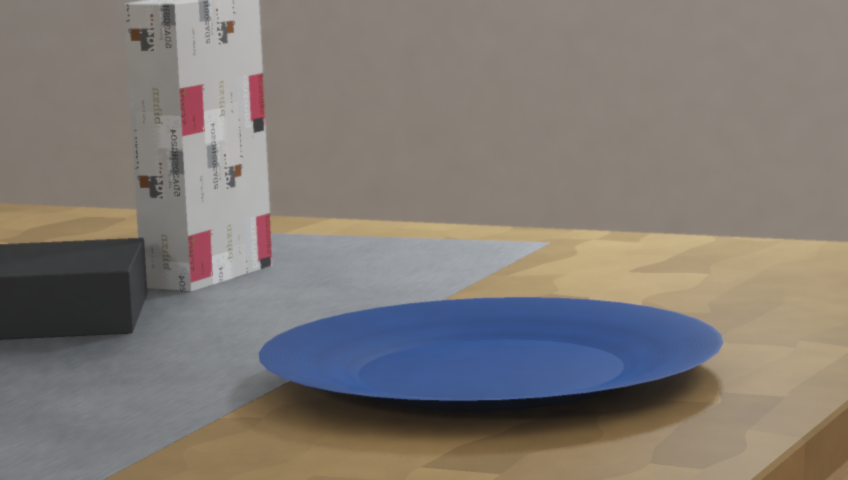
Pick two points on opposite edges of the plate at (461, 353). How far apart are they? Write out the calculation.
Physical size ≈ 23.2 cm
Opposite edges: (259, 353), (716, 353)
Size in pixels = 716 − 259 = 457 px
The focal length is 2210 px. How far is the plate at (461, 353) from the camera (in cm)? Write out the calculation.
Distance = focal length × physical size ÷ size in pixels = 2210 × 23.2 ÷ 457 = 112.2 cm
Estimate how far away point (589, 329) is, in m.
1.200
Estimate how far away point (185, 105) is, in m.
1.377
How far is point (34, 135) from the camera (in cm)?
515.1
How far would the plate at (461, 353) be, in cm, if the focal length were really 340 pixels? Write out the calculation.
Distance = focal length × physical size ÷ size in pixels = 340 × 23.2 ÷ 457 = 17.3 cm
